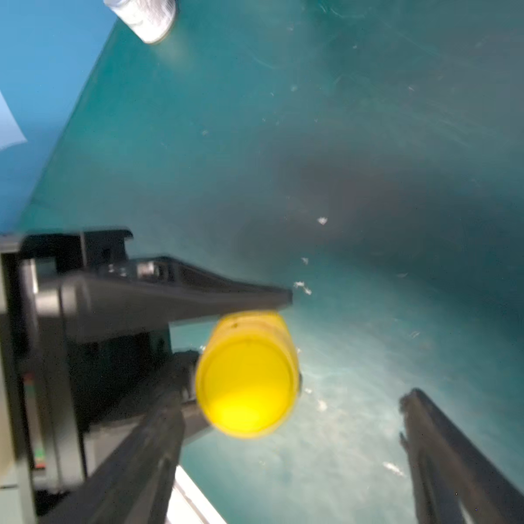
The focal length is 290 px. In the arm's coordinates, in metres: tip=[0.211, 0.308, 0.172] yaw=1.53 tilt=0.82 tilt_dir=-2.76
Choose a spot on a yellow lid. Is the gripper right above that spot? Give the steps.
Yellow lid: at (247, 372)
Going straight down, the gripper lands at: (288, 413)
Error right in the picture ≈ -0.009 m
Error up in the picture ≈ 0.013 m
Picture right, in the arm's axes = (cos(yaw), sin(yaw)) = (cos(1.53), sin(1.53)) = (0.041, 0.999)
Picture up, in the arm's axes = (-sin(yaw), cos(yaw)) = (-0.999, 0.041)
Move = error right * picture right + error up * picture up = -0.009 * (0.041, 0.999) + 0.013 * (-0.999, 0.041) = (-0.013, -0.008) m
Goal = tip + move = (0.211, 0.308) + (-0.013, -0.008) = (0.198, 0.300) m
Length of the move = sqrt((-0.013)^2 + (-0.008)^2) = 0.015 m
Lined up (within 0.02 m)? 0.015 < 0.02, so yes
